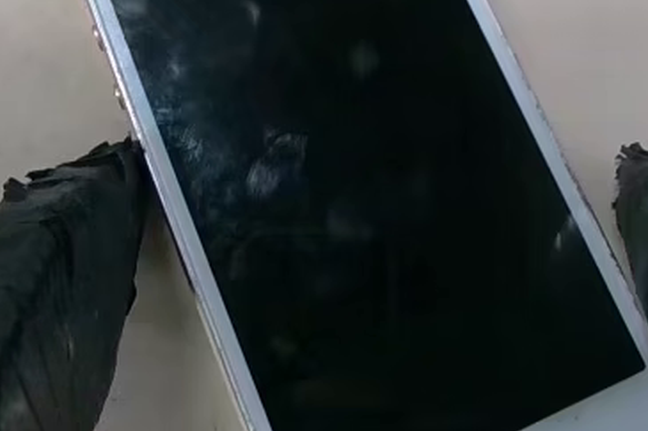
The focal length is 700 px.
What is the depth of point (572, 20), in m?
0.115
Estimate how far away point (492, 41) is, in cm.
10.8
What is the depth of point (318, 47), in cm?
10.5
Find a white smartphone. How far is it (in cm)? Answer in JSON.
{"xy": [359, 178], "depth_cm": 10.0}
